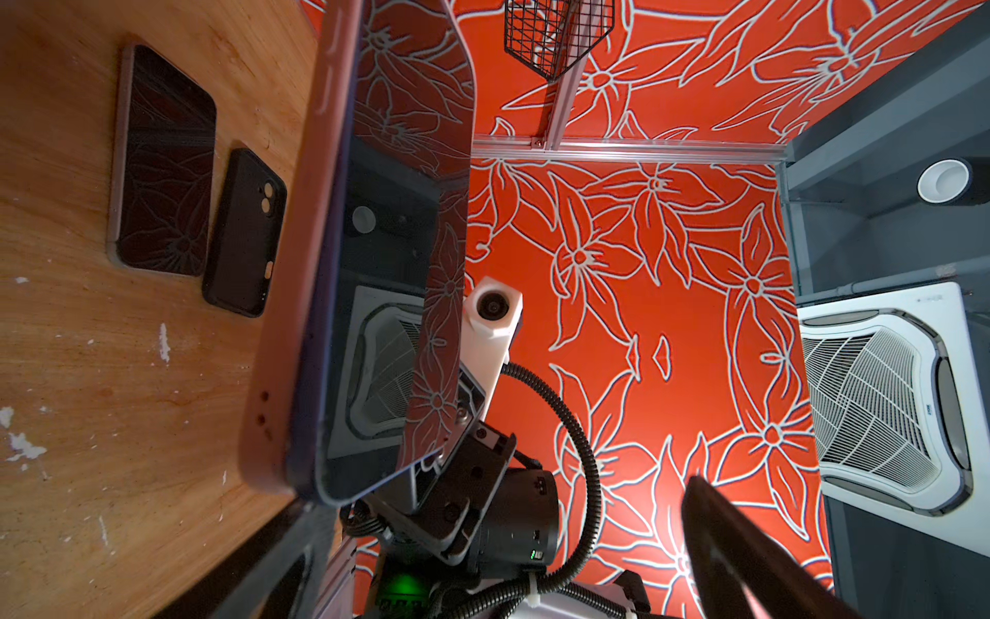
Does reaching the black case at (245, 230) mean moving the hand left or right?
Left
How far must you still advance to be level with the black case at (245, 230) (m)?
Approximately 0.280m
